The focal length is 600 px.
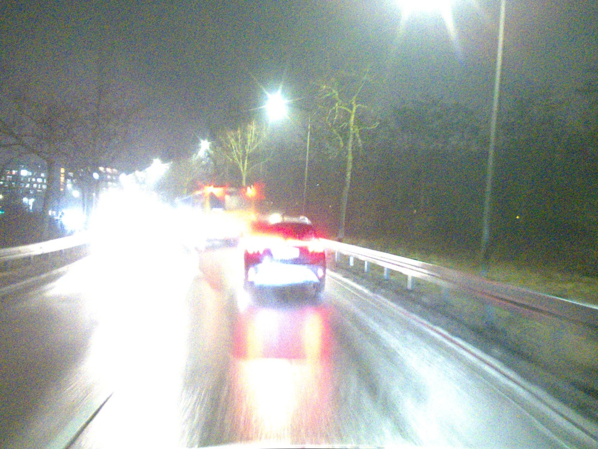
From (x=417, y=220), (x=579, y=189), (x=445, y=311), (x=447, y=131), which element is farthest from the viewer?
(x=447, y=131)

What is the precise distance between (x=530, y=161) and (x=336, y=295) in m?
27.0

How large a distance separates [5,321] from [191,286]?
16.6ft

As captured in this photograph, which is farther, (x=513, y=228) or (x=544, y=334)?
(x=513, y=228)

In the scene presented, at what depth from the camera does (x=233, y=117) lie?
4646cm

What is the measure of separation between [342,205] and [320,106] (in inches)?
146

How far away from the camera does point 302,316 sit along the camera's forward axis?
11.2 metres

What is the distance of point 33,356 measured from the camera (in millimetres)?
6936

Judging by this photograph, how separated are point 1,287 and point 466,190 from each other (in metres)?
30.2

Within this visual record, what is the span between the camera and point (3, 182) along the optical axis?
103ft

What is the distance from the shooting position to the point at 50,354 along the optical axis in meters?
7.10

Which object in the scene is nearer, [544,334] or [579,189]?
[544,334]

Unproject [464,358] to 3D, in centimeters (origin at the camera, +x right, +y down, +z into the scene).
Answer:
(188, 145, 687)

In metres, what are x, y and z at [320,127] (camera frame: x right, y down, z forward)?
(0.85, -3.70, 24.07)

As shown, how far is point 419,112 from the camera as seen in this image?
4713 cm

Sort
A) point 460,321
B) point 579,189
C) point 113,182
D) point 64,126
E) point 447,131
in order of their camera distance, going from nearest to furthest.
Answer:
point 460,321, point 64,126, point 579,189, point 113,182, point 447,131

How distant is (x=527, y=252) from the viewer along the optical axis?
27.0 m

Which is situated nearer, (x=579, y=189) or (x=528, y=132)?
(x=579, y=189)

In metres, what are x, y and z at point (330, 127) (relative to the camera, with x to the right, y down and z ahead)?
(1.27, -3.69, 24.08)

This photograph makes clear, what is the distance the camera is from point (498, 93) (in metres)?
17.5

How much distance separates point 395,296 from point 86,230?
962 inches

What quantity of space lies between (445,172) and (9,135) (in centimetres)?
3387

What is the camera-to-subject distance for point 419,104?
159ft
